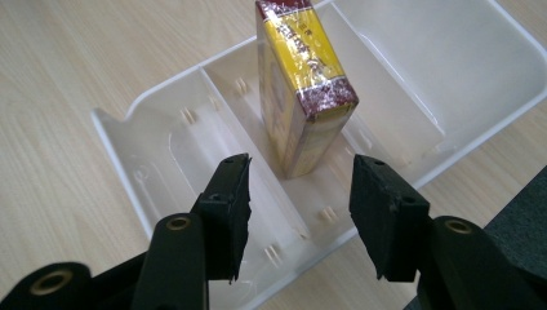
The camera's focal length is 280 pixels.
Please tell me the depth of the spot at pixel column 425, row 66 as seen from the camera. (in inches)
9.1 in
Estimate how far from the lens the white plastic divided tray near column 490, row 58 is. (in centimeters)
18.5 cm
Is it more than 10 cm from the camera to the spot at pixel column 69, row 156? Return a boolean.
true
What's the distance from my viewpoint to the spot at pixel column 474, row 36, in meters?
0.187 m
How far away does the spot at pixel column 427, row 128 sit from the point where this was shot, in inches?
7.6 in
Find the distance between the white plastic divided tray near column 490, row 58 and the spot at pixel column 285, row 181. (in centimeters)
16.3 cm
